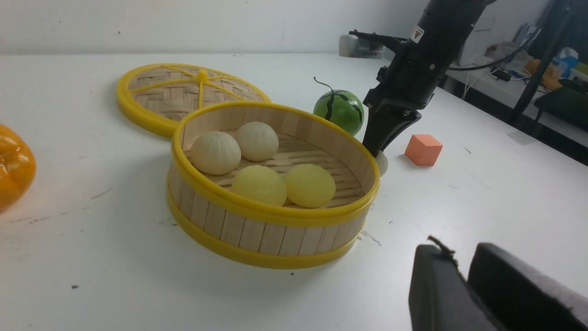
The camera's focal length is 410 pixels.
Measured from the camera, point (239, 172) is 40cm away.
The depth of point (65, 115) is 51cm.
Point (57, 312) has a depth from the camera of 30cm.
